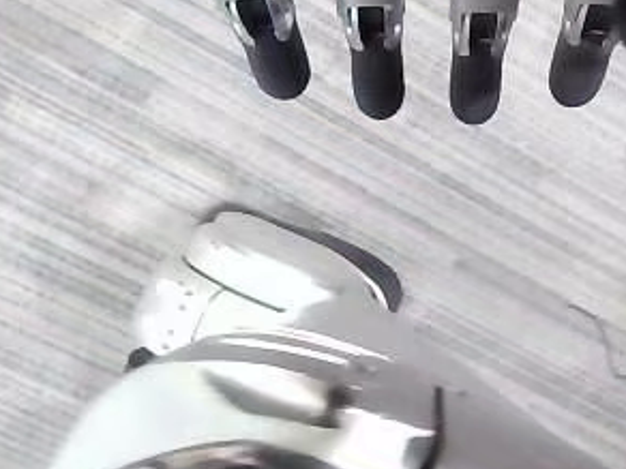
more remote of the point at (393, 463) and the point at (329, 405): the point at (329, 405)
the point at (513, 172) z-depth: 640 millimetres
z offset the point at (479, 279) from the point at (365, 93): 442 millimetres
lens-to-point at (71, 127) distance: 633 millimetres
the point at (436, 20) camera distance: 658 millimetres
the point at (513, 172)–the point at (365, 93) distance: 496 millimetres
